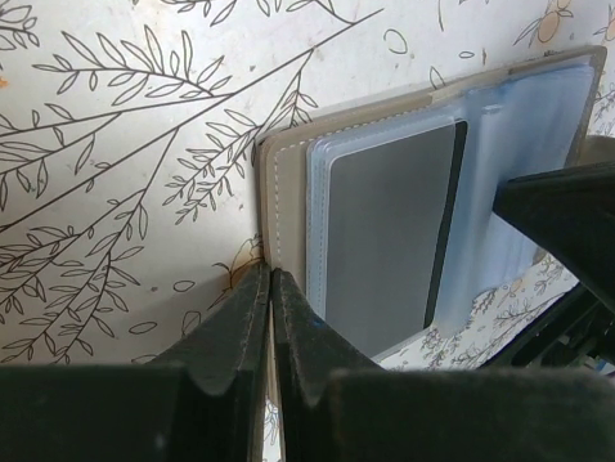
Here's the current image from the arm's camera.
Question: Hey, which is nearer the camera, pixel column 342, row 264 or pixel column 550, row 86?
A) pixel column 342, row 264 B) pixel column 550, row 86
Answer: A) pixel column 342, row 264

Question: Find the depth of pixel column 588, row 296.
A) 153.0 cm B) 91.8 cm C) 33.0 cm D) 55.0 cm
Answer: C) 33.0 cm

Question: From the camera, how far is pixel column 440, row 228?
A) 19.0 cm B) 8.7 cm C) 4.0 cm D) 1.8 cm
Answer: A) 19.0 cm

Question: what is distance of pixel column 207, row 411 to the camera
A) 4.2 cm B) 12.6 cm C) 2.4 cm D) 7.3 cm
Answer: A) 4.2 cm

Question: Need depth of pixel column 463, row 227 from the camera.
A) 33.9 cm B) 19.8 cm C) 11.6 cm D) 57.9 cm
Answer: B) 19.8 cm

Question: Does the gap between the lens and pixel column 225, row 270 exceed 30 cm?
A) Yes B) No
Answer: B) No

